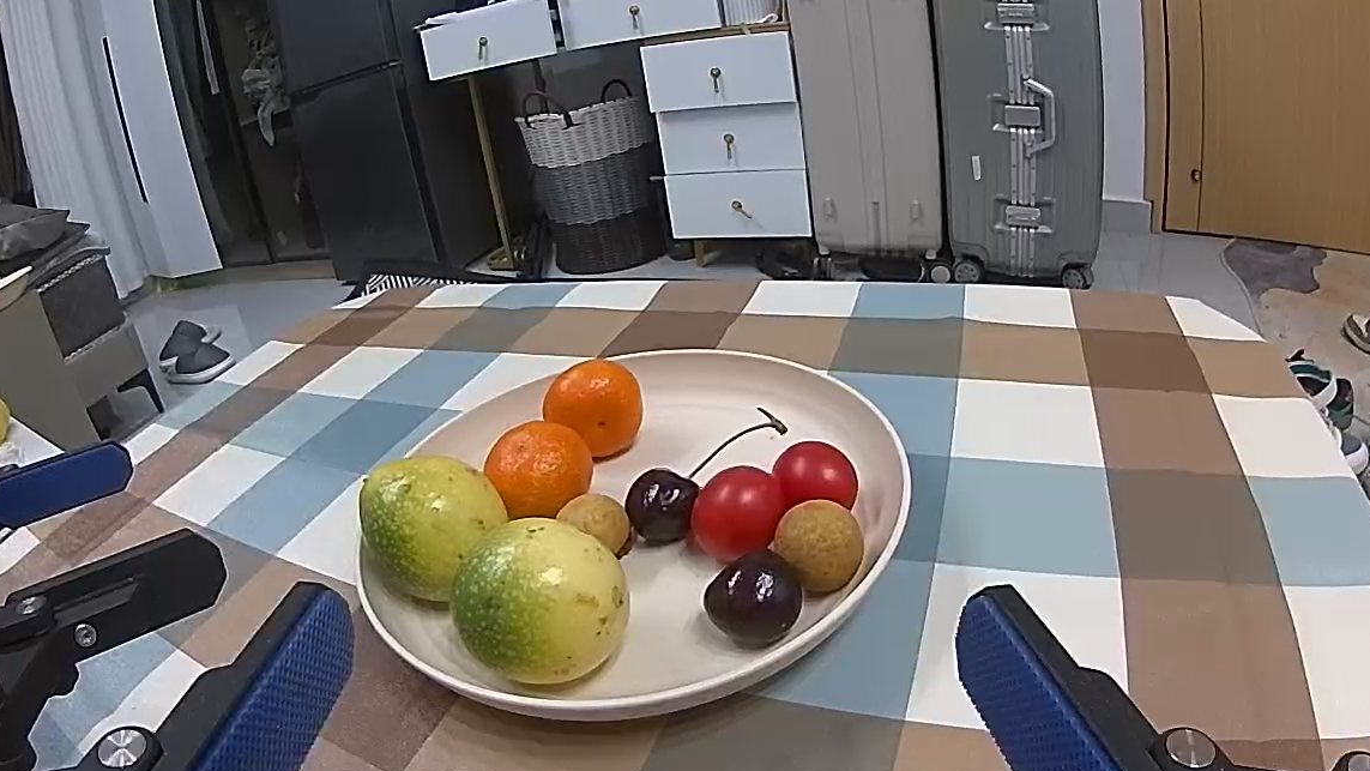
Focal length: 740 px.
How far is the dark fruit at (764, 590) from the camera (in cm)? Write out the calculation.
Real span ≈ 2.6 cm
Edge pixels: (724, 631), (788, 567)
Apparent span = √((788 - 724)² + (631 - 567)²) = 91 px
Depth = focal length × real span / apparent span = 740 × 2.6 / 91 = 21.1 cm
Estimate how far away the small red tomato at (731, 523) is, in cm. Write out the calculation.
Real span ≈ 3.2 cm
Edge pixels: (714, 558), (759, 469)
Apparent span = √((759 - 714)² + (558 - 469)²) = 100 px
Depth = focal length × real span / apparent span = 740 × 3.2 / 100 = 23.7 cm
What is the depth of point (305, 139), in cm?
204.4
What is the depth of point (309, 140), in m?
2.04
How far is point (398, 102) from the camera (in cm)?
182.3
